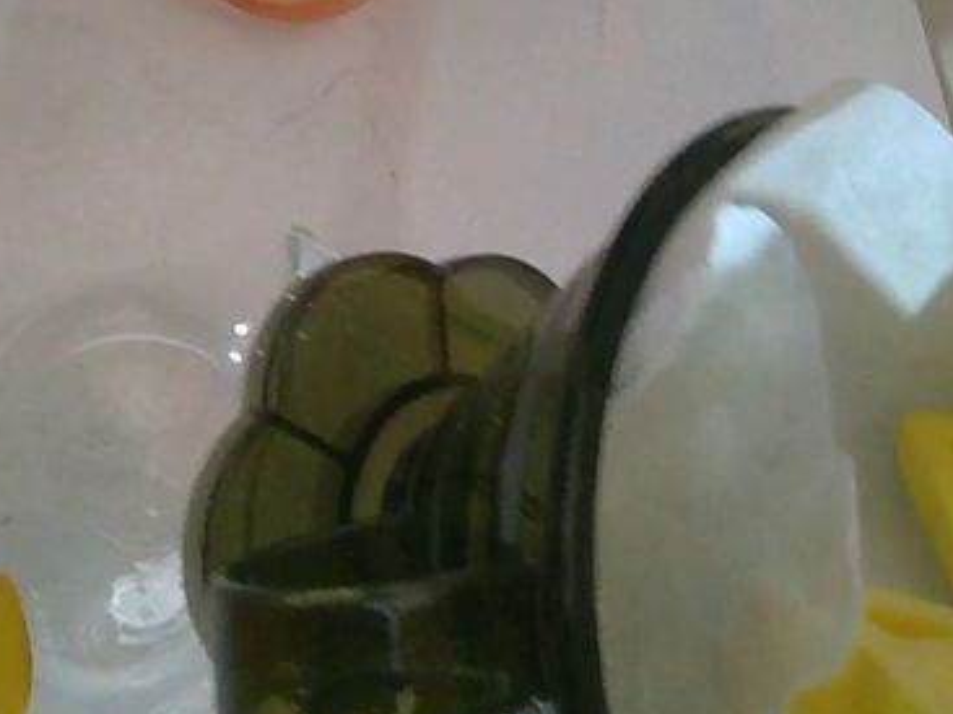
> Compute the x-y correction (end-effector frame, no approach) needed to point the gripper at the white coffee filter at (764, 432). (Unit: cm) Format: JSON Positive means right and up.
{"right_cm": 3.4, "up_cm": 1.6}
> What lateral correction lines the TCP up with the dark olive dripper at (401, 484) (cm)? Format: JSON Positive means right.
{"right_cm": 0.2}
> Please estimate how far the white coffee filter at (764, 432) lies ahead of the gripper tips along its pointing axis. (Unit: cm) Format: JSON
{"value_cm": 0.8}
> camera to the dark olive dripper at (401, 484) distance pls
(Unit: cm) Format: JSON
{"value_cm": 15.6}
